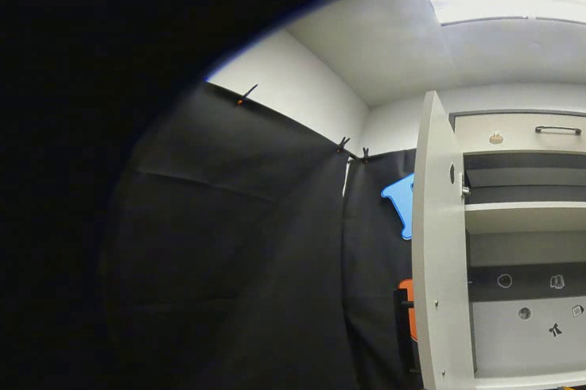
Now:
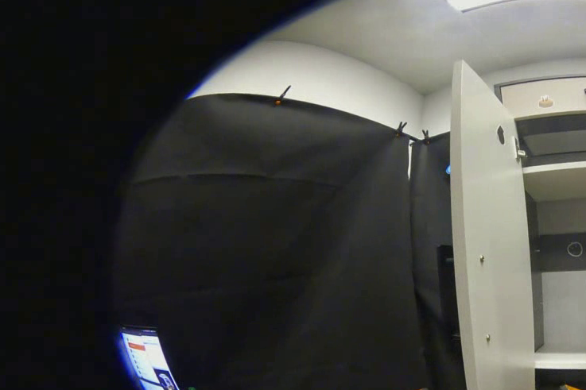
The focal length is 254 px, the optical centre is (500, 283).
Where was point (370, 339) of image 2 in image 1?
[304, 367]
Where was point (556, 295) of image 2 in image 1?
[487, 324]
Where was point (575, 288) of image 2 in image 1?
[504, 317]
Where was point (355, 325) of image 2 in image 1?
[289, 352]
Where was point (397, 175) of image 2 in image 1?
[332, 195]
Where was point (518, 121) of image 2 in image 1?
[466, 155]
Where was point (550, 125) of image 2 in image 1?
[495, 162]
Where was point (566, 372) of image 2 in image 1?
out of view
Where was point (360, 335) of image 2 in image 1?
[294, 363]
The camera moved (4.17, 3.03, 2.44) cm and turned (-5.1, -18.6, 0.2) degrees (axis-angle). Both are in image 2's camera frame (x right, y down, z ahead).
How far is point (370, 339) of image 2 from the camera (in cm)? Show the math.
In image 1: (304, 367)
Lens distortion: too large to triangulate
Estimated depth ≈ 82.5 cm
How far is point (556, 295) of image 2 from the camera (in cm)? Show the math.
In image 1: (487, 324)
Lens distortion: too large to triangulate
Estimated depth ≈ 67.9 cm
